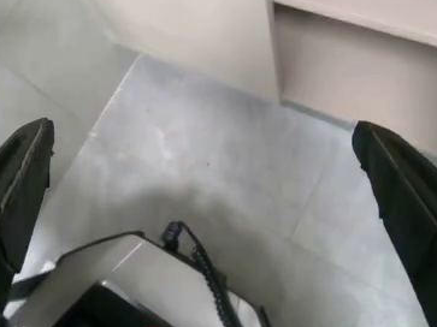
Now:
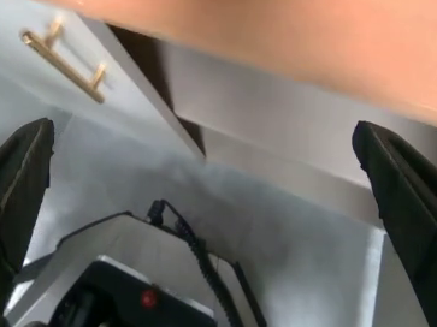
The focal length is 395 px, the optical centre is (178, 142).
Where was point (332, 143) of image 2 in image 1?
out of view
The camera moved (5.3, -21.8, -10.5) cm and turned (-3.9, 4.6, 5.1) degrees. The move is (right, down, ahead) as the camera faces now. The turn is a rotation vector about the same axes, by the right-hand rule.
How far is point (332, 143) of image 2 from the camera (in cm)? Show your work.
In image 1: out of view, so can't triangulate
Depth by eye: about 58.9 cm
